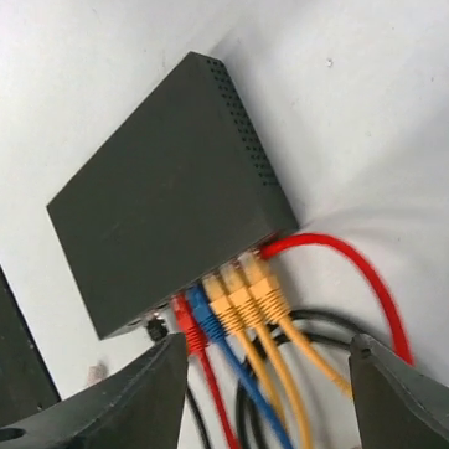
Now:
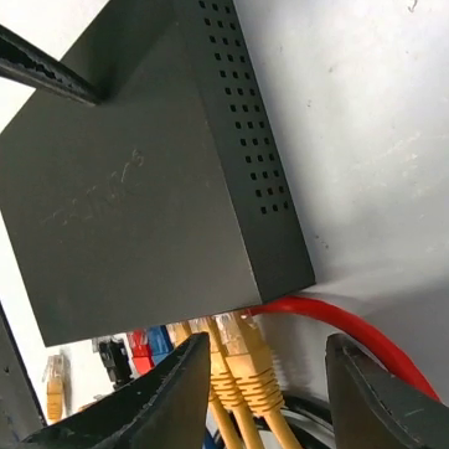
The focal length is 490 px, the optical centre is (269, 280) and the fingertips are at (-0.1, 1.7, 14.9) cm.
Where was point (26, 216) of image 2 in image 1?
[84, 238]
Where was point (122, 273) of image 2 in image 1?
[168, 250]
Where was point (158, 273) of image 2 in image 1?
[196, 240]
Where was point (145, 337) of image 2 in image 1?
[186, 298]
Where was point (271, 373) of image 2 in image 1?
[280, 291]
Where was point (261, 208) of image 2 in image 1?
[263, 183]
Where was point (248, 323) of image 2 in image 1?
[260, 259]
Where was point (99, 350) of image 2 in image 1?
[147, 326]
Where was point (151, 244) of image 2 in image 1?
[191, 222]
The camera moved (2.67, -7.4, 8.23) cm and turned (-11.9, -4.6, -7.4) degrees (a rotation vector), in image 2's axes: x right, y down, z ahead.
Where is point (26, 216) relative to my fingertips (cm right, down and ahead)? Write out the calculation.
Match in image 1: (84, 238)
Lens distortion: small
With the camera's turn undone = (84, 238) rotated by (11.9, 4.6, 7.4) degrees = (134, 113)
Parallax in x = 134 - 26 = 108 px
Pixels from centre = 134 - 269 = -135 px
Depth = (focal length × move right - pixels from centre × move ahead) / parallax = (490 × 2.67 - (-135) × 8.23) / 108 = (1308.3 - (-1111.05)) / 108 = 2419.35 / 108 = 22.4 cm
Right of the camera = (x - centre x) × depth / focal length = (26 - 269) × 22.4 / 490 = -11.1 cm
Down from the camera = (y - centre y) × depth / focal length = (216 - 280) × 22.4 / 490 = -2.9 cm
From the fingertips = (right, down, depth) - fingertips = (-11.1, -2.9, 22.4) - (-0.1, 1.7, 14.9) = (-11.0, -4.6, 7.5) cm
Between the fingers? no
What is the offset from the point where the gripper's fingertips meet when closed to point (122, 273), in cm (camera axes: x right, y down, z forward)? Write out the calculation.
Match in image 1: (168, 250)
Lens distortion: small
With the camera's turn undone = (168, 250) rotated by (11.9, 4.6, 7.4) degrees = (217, 136)
Parallax in y = 136 - 273 = -137 px
Pixels from centre = 136 - 280 = -144 px
Depth = (focal length × move down - pixels from centre × move ahead) / parallax = (490 × (-7.4) - (-144) × 8.23) / (-137) = (-3626 - (-1185.12)) / (-137) = -2440.88 / (-137) = 17.8 cm
Right of the camera = (x - centre x) × depth / focal length = (122 - 269) × 17.8 / 490 = -5.3 cm
Down from the camera = (y - centre y) × depth / focal length = (273 - 280) × 17.8 / 490 = -0.3 cm
From the fingertips = (right, down, depth) - fingertips = (-5.3, -0.3, 17.8) - (-0.1, 1.7, 14.9) = (-5.2, -2.0, 2.9) cm
Between the fingers? no
